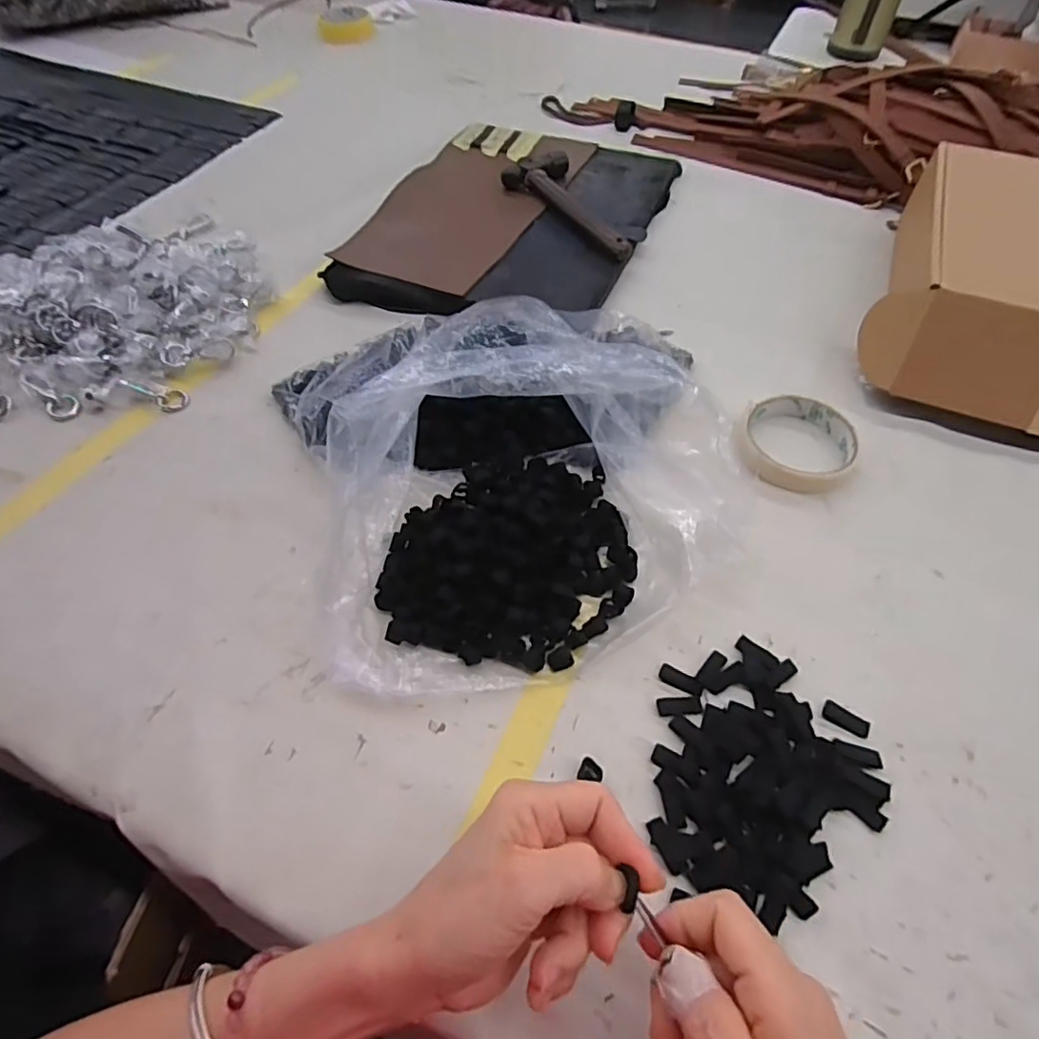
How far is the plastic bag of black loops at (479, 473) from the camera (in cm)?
36.1
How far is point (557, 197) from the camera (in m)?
0.608
